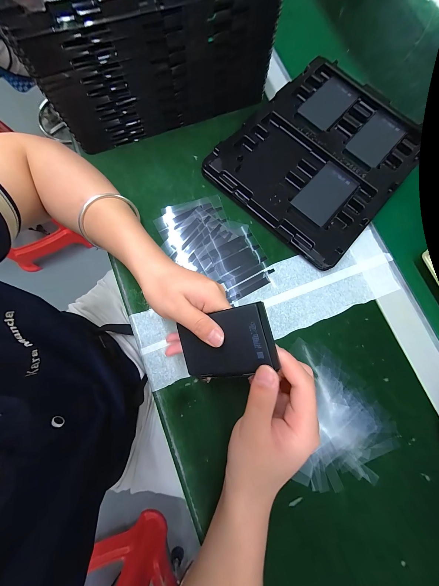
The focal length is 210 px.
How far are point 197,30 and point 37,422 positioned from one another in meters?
0.415

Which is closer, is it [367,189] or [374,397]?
[374,397]

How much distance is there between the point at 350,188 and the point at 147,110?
28.9 centimetres

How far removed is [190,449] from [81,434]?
11.6cm

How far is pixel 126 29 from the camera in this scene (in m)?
0.201

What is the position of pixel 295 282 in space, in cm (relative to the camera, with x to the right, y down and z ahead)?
(10.0, -1.4, 27.8)

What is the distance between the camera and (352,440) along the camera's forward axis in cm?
24.0

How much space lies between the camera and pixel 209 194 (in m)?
0.297

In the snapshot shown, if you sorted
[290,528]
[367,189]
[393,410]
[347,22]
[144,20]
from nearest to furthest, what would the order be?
[144,20]
[290,528]
[393,410]
[367,189]
[347,22]

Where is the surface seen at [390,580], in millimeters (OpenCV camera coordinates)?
(174, 293, 217)

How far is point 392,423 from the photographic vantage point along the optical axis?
9.61 inches

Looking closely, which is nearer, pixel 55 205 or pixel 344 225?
pixel 55 205

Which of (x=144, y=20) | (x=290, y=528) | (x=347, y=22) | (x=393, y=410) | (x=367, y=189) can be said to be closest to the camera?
(x=144, y=20)

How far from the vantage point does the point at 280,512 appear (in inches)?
8.80

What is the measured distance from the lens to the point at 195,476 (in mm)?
229

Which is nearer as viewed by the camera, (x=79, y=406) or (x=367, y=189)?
(x=79, y=406)

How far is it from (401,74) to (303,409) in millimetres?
549

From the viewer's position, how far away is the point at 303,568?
211 millimetres

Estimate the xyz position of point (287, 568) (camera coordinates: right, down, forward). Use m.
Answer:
(0.067, 0.269, 0.208)

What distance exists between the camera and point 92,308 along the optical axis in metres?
0.449

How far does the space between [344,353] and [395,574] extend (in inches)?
8.76

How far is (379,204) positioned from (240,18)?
10.50 inches

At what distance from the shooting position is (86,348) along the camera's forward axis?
0.959 feet
